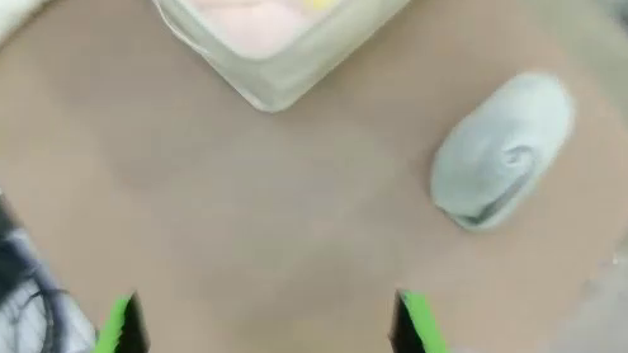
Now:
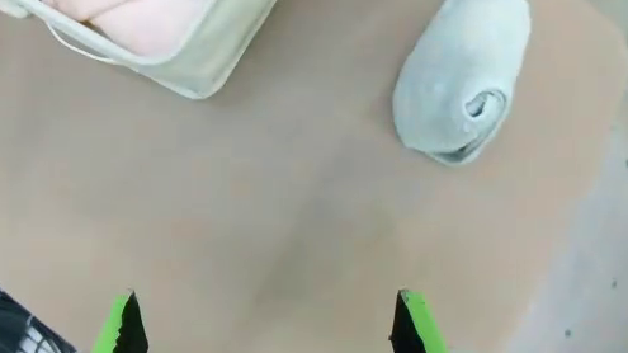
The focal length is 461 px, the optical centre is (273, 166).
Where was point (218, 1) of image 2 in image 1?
[319, 24]
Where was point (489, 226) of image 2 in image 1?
[491, 296]
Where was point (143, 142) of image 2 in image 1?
[205, 134]
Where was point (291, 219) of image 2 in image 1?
[317, 239]
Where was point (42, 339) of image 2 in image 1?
[37, 293]
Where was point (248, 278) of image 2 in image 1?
[262, 282]
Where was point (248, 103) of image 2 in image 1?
[308, 127]
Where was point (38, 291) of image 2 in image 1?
[60, 238]
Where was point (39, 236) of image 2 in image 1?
[80, 189]
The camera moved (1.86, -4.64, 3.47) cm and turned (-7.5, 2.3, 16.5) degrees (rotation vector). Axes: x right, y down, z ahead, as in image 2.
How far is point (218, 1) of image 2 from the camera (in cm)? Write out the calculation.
Same point in image 1: (319, 24)
Lens distortion: too large to triangulate
Depth ≈ 28.6 cm
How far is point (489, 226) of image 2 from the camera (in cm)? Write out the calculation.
Same point in image 1: (491, 296)
Lens distortion: too large to triangulate
Depth ≈ 40.0 cm
